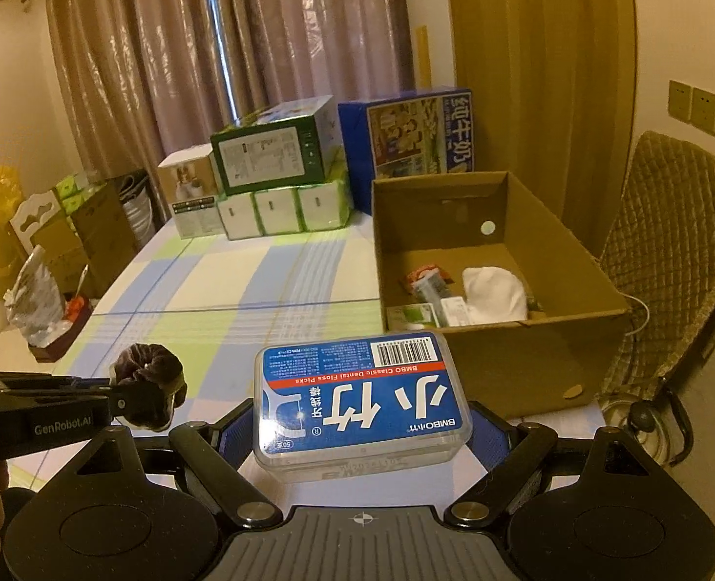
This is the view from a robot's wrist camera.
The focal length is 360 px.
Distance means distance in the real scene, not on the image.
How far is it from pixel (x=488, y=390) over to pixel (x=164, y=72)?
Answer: 187.3 centimeters
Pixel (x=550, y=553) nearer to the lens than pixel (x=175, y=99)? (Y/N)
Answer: Y
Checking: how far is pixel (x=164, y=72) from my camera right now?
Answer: 135.0 centimeters
